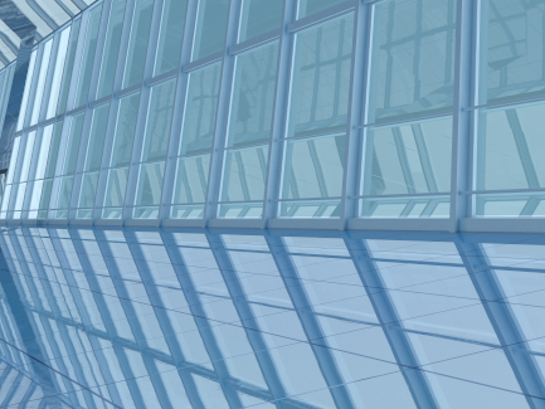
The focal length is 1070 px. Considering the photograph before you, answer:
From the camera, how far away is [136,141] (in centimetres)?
1879

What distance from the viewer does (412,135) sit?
1528 inches

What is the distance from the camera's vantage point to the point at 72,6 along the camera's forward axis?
2282 cm

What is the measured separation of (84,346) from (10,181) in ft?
62.0

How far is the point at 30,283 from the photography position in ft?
33.8

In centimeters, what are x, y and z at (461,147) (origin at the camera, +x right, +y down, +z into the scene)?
(159, -48, 957)

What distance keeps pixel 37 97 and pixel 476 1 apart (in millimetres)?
16593

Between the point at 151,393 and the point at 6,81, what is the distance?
30336 mm

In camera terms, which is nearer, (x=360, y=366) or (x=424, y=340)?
(x=360, y=366)

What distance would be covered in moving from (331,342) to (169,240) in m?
8.26

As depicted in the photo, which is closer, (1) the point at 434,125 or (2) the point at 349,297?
(2) the point at 349,297

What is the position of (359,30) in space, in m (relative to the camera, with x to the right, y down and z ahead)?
(0.94, -1.75, 11.49)

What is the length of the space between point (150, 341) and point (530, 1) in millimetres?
41068

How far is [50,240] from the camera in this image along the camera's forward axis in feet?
56.3

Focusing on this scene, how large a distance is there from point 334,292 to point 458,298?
106 cm

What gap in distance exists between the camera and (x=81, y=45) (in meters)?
24.5

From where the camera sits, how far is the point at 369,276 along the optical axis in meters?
7.39

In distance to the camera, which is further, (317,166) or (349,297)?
(317,166)

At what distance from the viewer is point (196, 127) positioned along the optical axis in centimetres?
3342

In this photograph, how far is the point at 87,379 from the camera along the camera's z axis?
5176 mm

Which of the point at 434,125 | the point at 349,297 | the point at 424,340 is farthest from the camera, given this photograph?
the point at 434,125

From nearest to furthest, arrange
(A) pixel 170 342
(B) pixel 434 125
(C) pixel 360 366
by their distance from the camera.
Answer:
1. (C) pixel 360 366
2. (A) pixel 170 342
3. (B) pixel 434 125

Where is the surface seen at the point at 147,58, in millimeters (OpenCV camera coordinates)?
(-2137, -2385, 18886)
